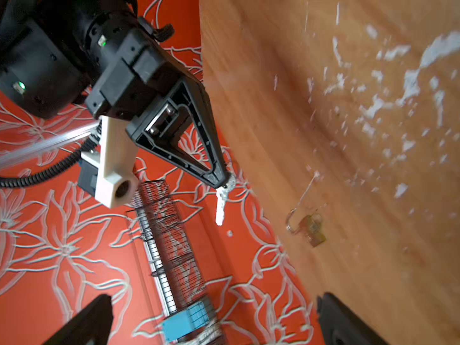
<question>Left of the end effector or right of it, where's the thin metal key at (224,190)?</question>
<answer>Easy: right.</answer>
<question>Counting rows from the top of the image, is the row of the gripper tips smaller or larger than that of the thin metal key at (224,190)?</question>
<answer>The row number is larger for the gripper tips.</answer>
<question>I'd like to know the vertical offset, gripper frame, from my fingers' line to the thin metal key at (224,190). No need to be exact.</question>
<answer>1 millimetre up in the wrist view.</answer>
